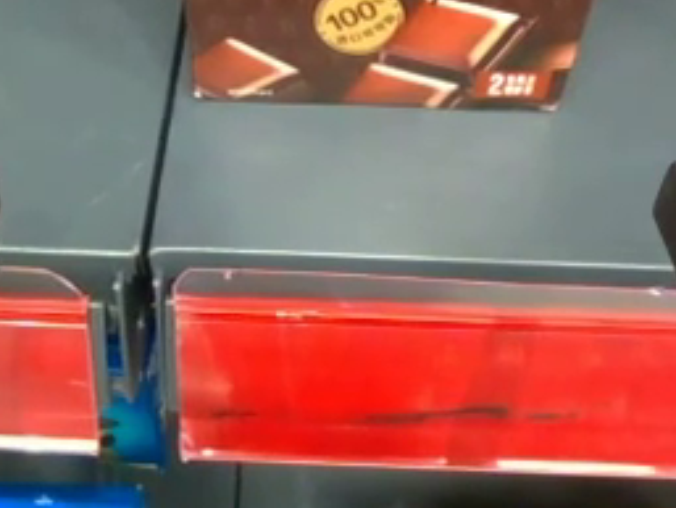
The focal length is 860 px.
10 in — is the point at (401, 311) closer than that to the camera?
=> Yes
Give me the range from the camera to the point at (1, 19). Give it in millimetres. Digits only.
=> 230
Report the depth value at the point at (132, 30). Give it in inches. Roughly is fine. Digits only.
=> 9
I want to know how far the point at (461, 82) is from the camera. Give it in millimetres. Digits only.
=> 211
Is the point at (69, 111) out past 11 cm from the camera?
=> Yes
